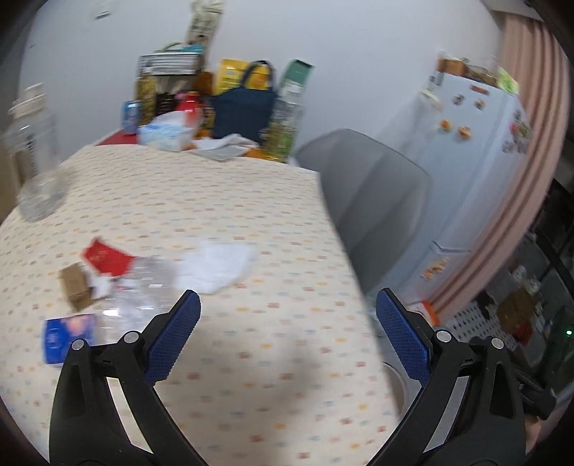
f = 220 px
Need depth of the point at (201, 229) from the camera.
311 millimeters

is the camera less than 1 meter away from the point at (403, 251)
yep

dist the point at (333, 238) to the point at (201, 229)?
227 millimeters

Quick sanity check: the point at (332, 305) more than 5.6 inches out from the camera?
yep

